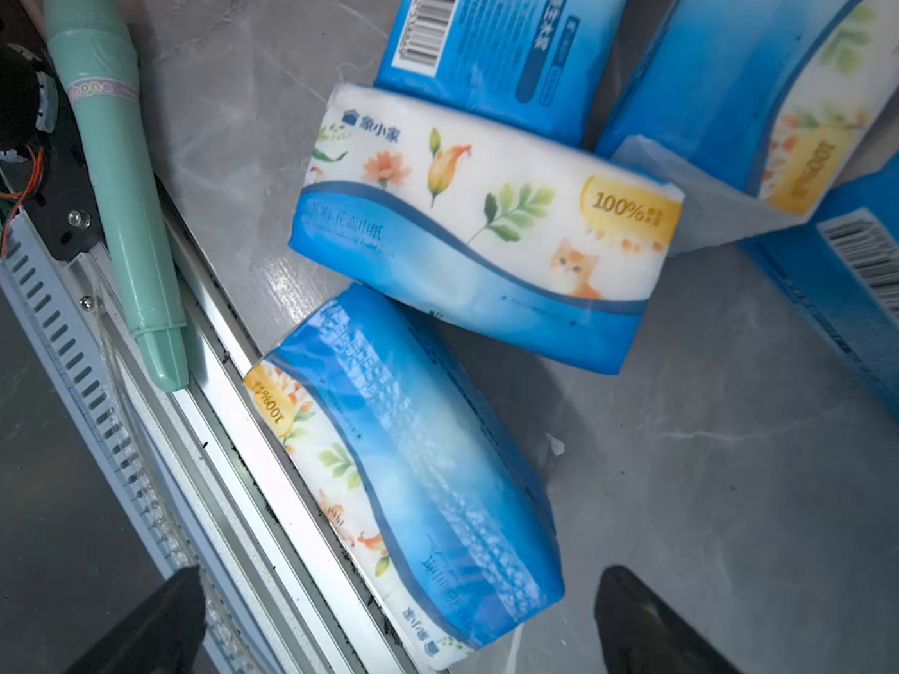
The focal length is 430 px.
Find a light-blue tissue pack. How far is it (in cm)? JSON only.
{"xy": [421, 480], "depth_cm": 16.1}
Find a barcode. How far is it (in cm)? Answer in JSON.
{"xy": [434, 5], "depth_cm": 17.2}
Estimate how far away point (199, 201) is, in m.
0.276
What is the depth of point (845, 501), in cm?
21.4
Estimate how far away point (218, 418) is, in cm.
29.0
